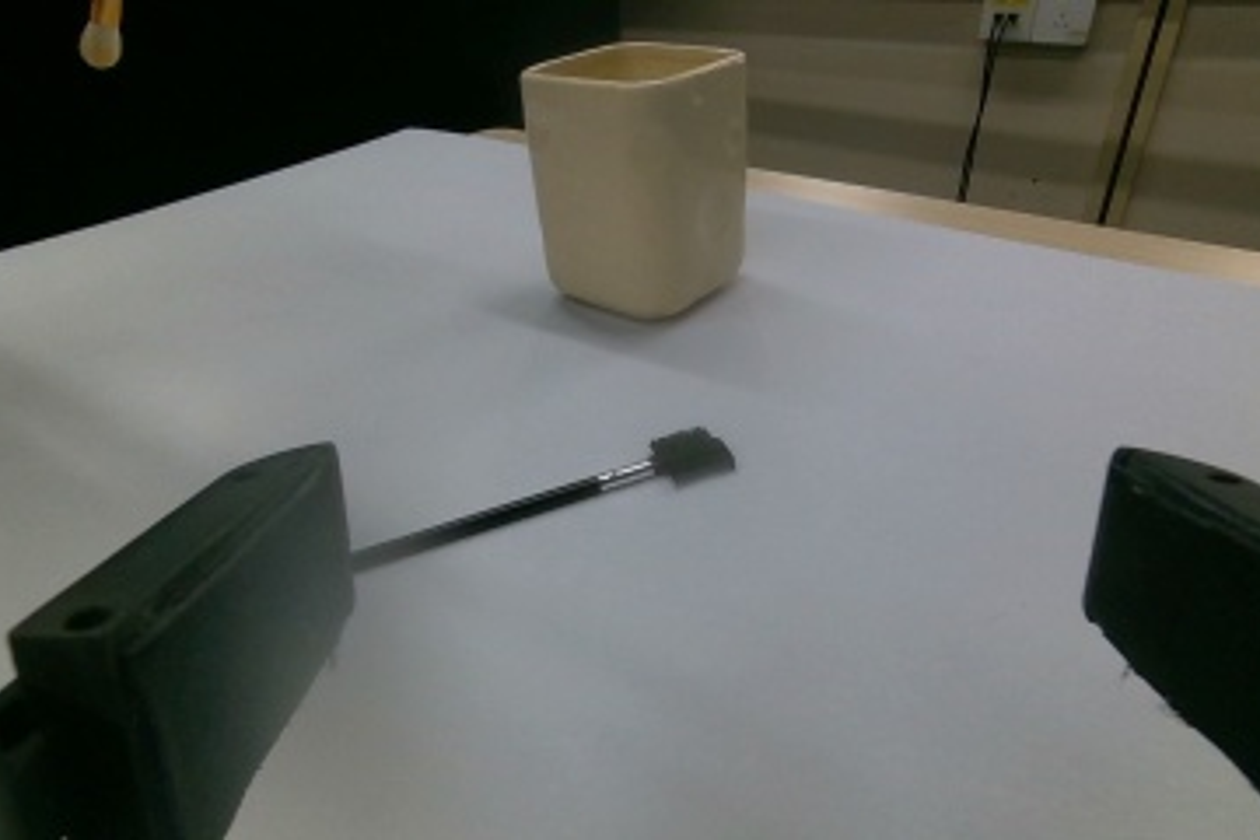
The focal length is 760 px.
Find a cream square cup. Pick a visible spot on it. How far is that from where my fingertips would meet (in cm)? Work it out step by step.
Where the fingertips would meet: pixel (706, 461), depth ≈ 11.2 cm
Cream square cup: pixel (635, 106), depth ≈ 30.4 cm
Ahead = object depth - fingertip depth = 30.4 - 11.2 = 19.2 cm
Right of the fingertips ≈ -1.3 cm
Down from the fingertips ≈ -13.1 cm
Total distance = √(ahead² + right² + down²) = √(19.2² + (-1.3)² + (-13.1)²) = 23.3 cm
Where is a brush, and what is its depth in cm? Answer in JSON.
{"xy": [691, 453], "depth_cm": 28.0}
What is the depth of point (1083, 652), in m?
0.201
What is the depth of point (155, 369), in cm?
36.3
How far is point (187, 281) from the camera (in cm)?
44.9
